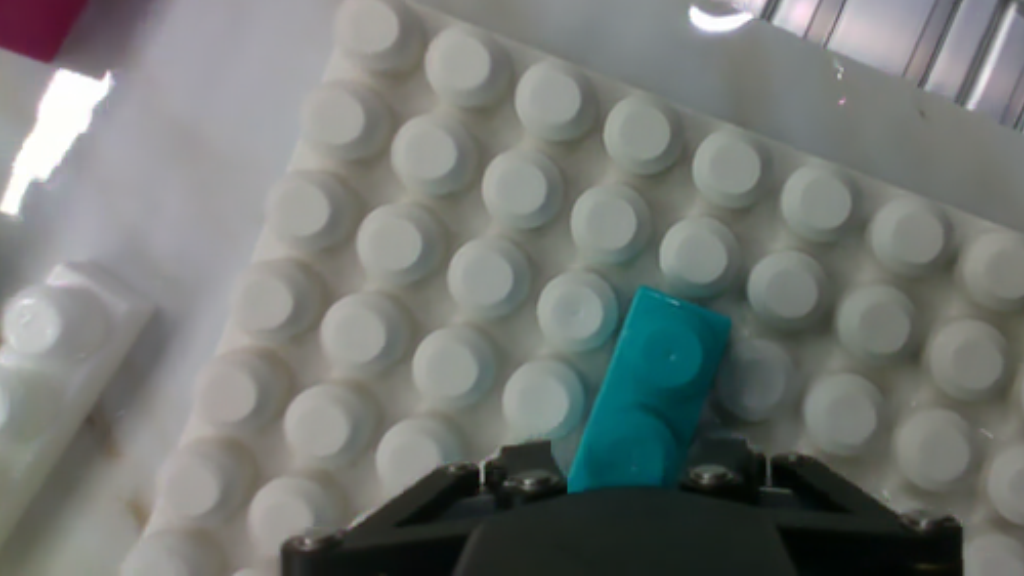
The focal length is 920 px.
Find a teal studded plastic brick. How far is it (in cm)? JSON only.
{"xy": [670, 347], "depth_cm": 27.2}
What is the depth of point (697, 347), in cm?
27.1
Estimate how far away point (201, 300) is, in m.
0.34
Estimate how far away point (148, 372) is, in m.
0.34
